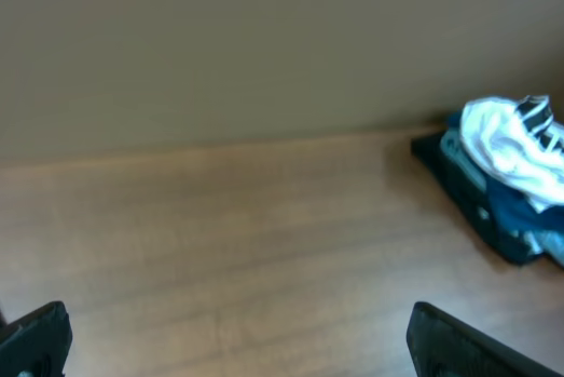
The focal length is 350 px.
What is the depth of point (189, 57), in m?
0.442
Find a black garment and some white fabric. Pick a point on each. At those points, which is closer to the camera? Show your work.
Black garment: at (470, 199), depth ≈ 58.7 cm
White fabric: at (533, 169), depth ≈ 51.4 cm
Depths: 51.4 < 58.7
Closer to the camera: white fabric
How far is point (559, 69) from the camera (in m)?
0.680
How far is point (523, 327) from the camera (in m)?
0.492
